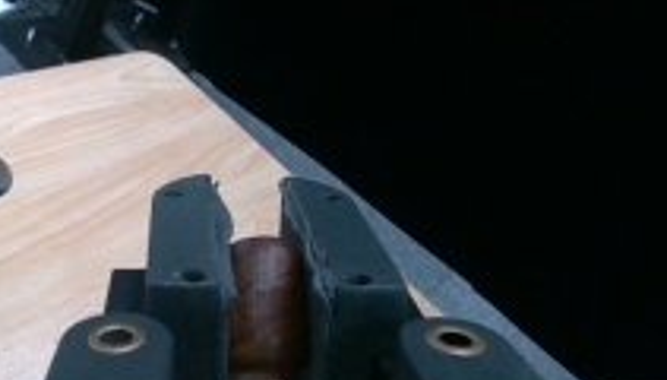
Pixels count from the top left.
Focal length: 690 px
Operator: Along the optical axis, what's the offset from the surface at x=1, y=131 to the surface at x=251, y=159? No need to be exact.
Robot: About 0.13 metres further away.
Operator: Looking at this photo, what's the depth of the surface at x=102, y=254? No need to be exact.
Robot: Close to 0.43 metres.
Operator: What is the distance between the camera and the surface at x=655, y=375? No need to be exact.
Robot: I'd estimate 1.31 metres.
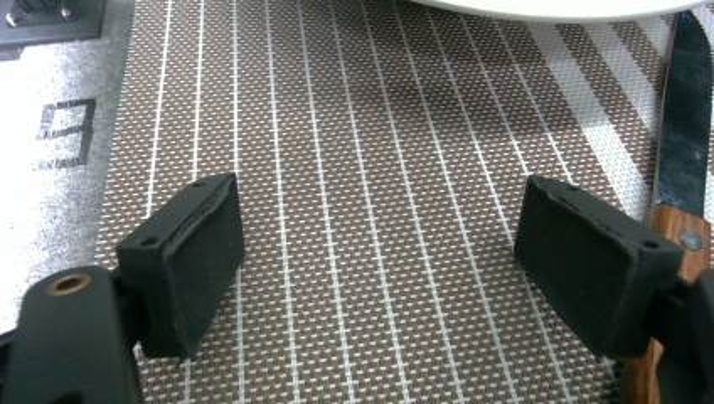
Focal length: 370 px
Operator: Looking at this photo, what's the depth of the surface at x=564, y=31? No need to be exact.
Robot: Close to 0.14 metres.
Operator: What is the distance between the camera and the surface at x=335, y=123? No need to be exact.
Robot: I'd estimate 0.12 metres.
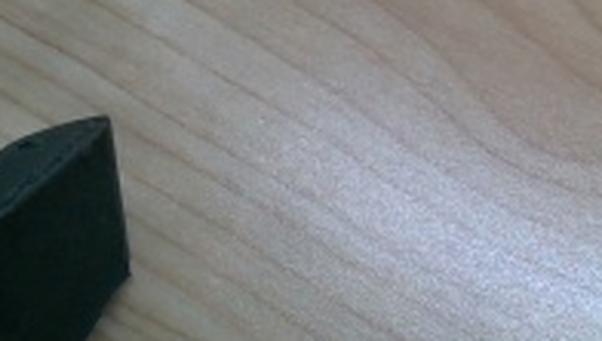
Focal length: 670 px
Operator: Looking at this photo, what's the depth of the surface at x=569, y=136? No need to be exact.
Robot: Close to 0.10 metres.
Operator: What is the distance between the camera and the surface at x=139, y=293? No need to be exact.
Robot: I'd estimate 0.11 metres.
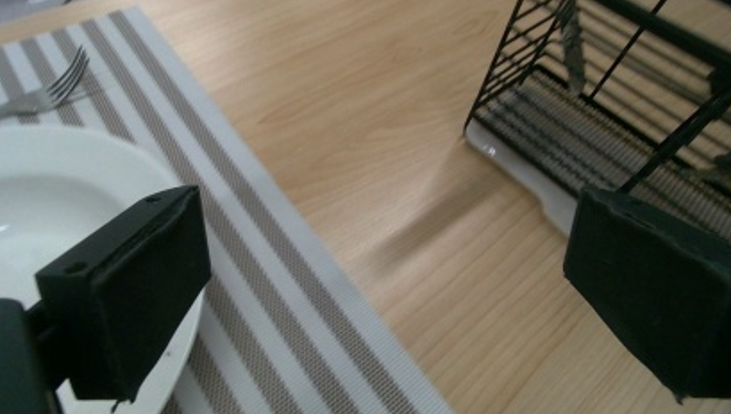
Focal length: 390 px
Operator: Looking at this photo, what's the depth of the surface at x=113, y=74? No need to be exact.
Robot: Close to 0.29 metres.
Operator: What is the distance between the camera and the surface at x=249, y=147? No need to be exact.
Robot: I'd estimate 0.27 metres.
